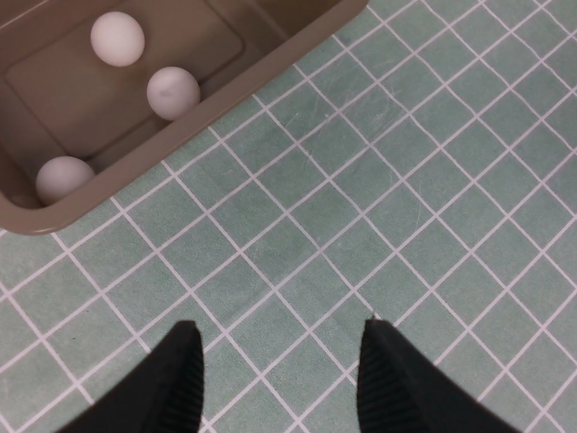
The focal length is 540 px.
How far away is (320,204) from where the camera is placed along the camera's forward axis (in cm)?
42.2

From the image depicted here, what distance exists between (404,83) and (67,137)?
0.914 ft

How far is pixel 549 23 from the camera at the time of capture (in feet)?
1.72

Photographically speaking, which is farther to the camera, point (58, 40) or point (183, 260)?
point (58, 40)

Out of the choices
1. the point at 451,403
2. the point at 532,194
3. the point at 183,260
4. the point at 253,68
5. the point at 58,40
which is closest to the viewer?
the point at 451,403

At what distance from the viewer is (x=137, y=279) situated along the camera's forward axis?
37.8cm

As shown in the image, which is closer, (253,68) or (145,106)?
(253,68)

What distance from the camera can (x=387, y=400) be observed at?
3.83 inches

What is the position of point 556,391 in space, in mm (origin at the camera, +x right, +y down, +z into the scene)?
(198, 130, 408)

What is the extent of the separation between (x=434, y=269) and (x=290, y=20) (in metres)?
0.23

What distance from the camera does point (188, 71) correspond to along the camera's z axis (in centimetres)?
43.2

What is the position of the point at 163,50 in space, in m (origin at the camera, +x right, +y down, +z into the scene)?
(-0.100, -0.133, 0.435)

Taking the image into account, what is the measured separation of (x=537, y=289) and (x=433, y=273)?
0.09m

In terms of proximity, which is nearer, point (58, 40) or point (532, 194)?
point (58, 40)

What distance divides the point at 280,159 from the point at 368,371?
1.077ft

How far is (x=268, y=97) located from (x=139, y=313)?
0.20 metres

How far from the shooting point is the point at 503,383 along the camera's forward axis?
0.40 m

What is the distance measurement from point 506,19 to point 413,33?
0.317 ft

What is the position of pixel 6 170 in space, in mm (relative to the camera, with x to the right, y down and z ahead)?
(-191, -31, 364)

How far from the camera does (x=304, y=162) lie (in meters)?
0.43

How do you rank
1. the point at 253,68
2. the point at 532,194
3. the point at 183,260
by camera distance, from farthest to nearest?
the point at 532,194 > the point at 183,260 > the point at 253,68

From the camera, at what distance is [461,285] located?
1.384 ft

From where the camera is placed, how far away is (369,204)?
16.90 inches
